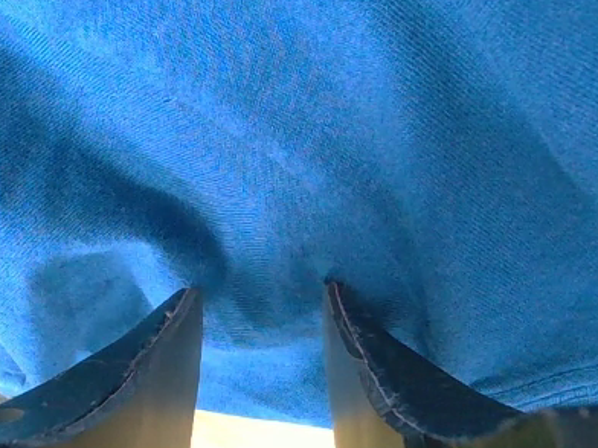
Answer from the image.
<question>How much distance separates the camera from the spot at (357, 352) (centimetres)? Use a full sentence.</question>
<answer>From the lens, the spot at (357, 352) is about 9.9 cm away.</answer>
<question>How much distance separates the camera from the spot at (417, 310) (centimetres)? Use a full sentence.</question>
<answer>From the lens, the spot at (417, 310) is about 14.0 cm away.</answer>
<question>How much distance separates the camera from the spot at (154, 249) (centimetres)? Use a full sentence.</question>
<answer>From the lens, the spot at (154, 249) is about 14.7 cm away.</answer>
